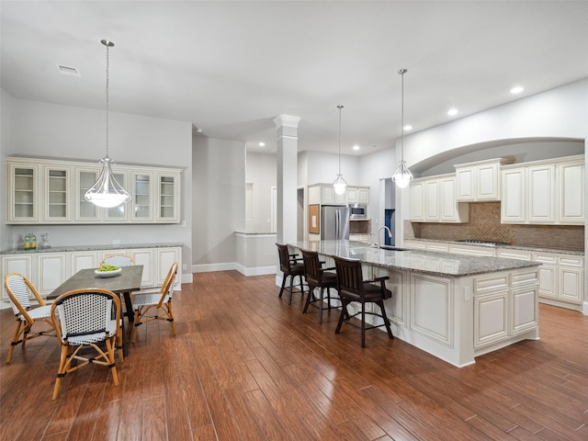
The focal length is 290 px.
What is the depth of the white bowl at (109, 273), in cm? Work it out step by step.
Edges: (94, 273), (121, 271)
True size ≈ 30.7 cm
Apparent size = √((121 - 94)² + (273 - 271)²) = 27 px
Distance from the camera = focal length × true size / apparent size = 290 × 30.7 / 27 = 329.7 cm
